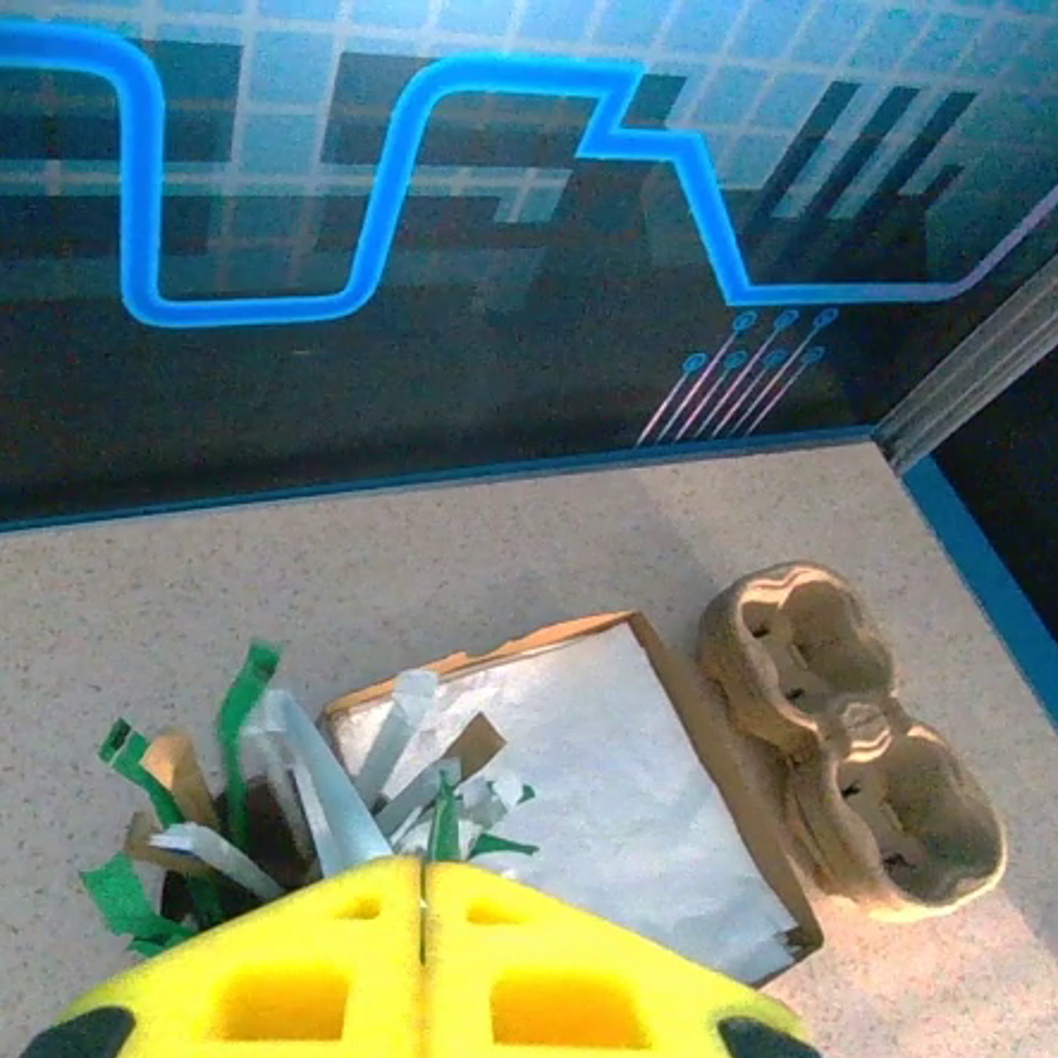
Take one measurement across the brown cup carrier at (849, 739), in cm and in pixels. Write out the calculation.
Actual size ≈ 21.2 cm
Edge pixels: (759, 573), (942, 911)
Size in the image = √((942 − 759)² + (911 − 573)²) = 384 px
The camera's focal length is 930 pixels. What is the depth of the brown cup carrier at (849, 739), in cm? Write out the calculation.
Distance from the camera = focal length × actual size ÷ size in the image = 930 × 21.2 ÷ 384 = 51.3 cm
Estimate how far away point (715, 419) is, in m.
0.733
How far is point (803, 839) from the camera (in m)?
0.537
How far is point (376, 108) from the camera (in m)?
0.403
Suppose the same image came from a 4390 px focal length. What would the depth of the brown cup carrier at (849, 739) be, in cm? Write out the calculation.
Distance from the camera = focal length × actual size ÷ size in the image = 4390 × 21.2 ÷ 384 = 242.4 cm
